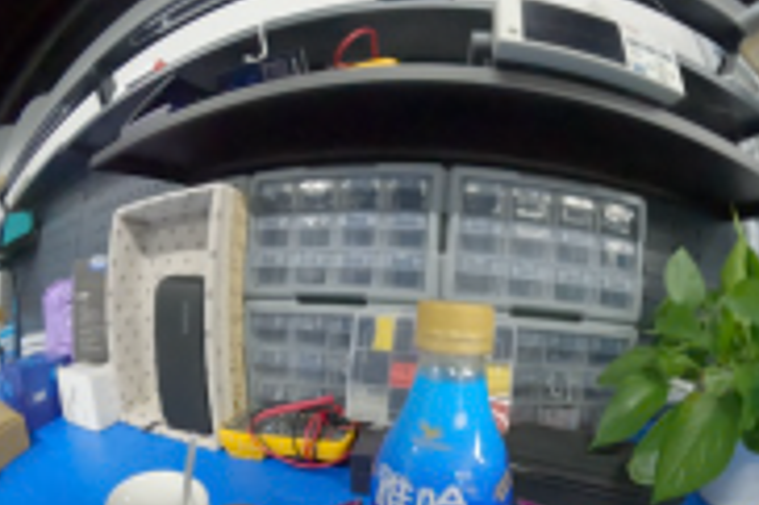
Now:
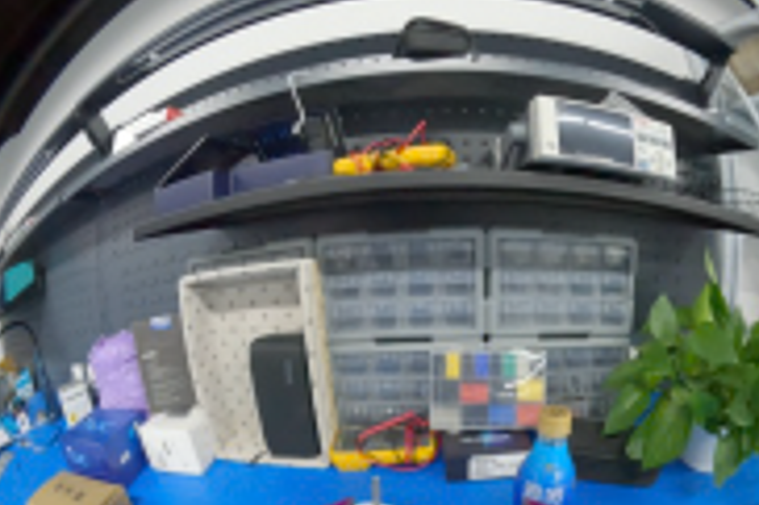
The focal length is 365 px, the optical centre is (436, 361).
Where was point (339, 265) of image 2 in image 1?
[271, 203]
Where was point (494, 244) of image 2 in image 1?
[456, 183]
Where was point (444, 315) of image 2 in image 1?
[383, 269]
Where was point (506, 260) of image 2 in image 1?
[470, 205]
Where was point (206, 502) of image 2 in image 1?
[86, 457]
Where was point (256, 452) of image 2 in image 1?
[153, 420]
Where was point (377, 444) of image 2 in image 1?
[277, 429]
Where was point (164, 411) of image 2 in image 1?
[85, 359]
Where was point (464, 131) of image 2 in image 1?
hidden
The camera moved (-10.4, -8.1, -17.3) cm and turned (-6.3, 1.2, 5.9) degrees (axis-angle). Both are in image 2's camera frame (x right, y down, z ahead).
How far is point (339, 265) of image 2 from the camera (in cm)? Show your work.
In image 1: (271, 203)
Lens distortion: too large to triangulate
Depth by eye ≈ 58.4 cm
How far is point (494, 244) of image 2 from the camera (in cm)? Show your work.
In image 1: (456, 183)
Lens distortion: too large to triangulate
Depth by eye ≈ 57.1 cm
